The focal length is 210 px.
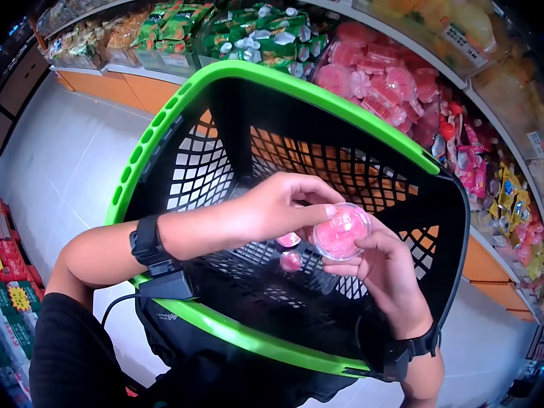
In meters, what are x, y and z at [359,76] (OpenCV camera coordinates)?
(0.171, -0.249, 0.326)

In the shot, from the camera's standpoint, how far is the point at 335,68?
11.86 inches

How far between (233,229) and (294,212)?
0.060 metres

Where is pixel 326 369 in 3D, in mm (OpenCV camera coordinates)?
(73, 216, 203)

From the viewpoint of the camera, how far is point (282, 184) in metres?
0.209

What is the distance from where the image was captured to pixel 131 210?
0.866 feet

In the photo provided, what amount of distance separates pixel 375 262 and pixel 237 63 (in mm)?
350

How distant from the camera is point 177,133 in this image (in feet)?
1.020

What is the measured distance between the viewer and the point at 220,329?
8.24 inches

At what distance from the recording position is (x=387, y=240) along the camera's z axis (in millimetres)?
194

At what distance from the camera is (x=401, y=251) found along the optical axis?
18.1cm

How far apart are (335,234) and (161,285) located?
0.202 meters

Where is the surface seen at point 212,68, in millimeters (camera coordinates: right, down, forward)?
(-94, -218, 273)

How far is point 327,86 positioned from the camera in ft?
1.061

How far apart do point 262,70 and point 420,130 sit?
0.336 meters

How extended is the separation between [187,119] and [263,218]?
24.1cm

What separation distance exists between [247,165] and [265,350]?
48.1cm

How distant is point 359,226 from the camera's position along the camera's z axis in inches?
9.14
